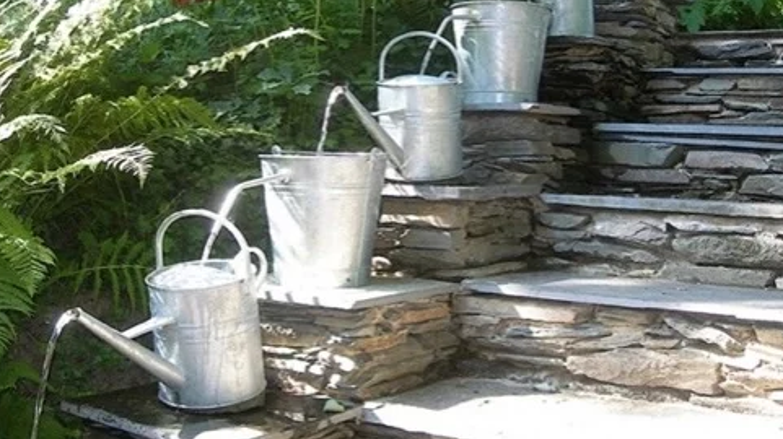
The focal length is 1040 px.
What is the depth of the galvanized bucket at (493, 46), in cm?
288.7
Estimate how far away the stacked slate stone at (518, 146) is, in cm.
289.5
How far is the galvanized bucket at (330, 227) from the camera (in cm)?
235.7
